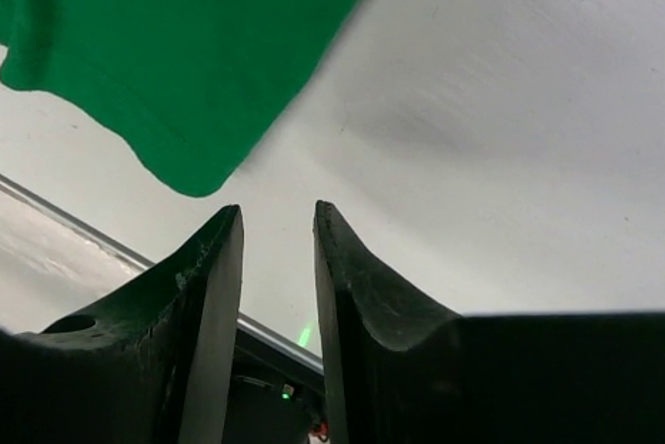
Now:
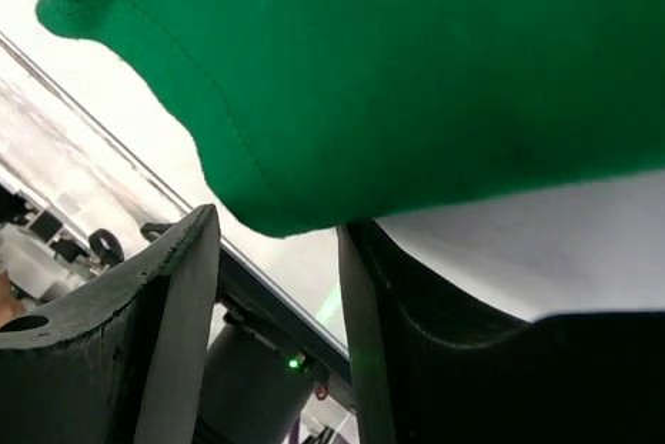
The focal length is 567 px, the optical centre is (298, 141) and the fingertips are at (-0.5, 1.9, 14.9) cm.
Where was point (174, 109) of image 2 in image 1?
[107, 121]
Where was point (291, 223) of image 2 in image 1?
[215, 171]
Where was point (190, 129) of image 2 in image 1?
[121, 133]
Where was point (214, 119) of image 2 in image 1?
[135, 114]
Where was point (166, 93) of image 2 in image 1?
[98, 111]
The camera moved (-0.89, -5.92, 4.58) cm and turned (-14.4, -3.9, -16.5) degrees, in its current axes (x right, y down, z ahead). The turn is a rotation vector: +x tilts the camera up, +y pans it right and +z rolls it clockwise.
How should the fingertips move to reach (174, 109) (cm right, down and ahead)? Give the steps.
Match in image 1: (107, 121)
Lens distortion: small
With the camera's turn undone = (107, 121) rotated by (14.4, 3.9, 16.5) degrees = (175, -73)
Parallax in y = -73 - 109 = -182 px
Pixels from centre = -73 - 141 = -214 px
Depth = (focal length * move down - pixels from centre * move ahead) / parallax = (567 * (-5.92) - (-214) * 4.58) / (-182) = (-3356.64 - (-980.12)) / (-182) = -2376.52 / (-182) = 13.1 cm
Right of the camera = (x - centre x) * depth / focal length = (174 - 298) * 13.1 / 567 = -2.9 cm
Down from the camera = (y - centre y) * depth / focal length = (109 - 141) * 13.1 / 567 = -0.7 cm
From the fingertips = (right, down, depth) - fingertips = (-2.9, -0.7, 13.1) - (-0.5, 1.9, 14.9) = (-2.4, -2.6, -1.8) cm
Between the fingers? no
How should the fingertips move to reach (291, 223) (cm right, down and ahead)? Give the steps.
Match in image 1: (215, 171)
Lens distortion: small
With the camera's turn undone = (215, 171) rotated by (14.4, 3.9, 16.5) degrees = (268, 9)
Parallax in y = 9 - 223 = -214 px
Pixels from centre = 9 - 141 = -132 px
Depth = (focal length * move down - pixels from centre * move ahead) / parallax = (567 * (-5.92) - (-132) * 4.58) / (-214) = (-3356.64 - (-604.56)) / (-214) = -2752.08 / (-214) = 12.9 cm
Right of the camera = (x - centre x) * depth / focal length = (291 - 298) * 12.9 / 567 = -0.2 cm
Down from the camera = (y - centre y) * depth / focal length = (223 - 141) * 12.9 / 567 = 1.9 cm
From the fingertips = (right, down, depth) - fingertips = (-0.2, 1.9, 12.9) - (-0.5, 1.9, 14.9) = (0.3, 0.0, -2.0) cm
Between the fingers? maybe
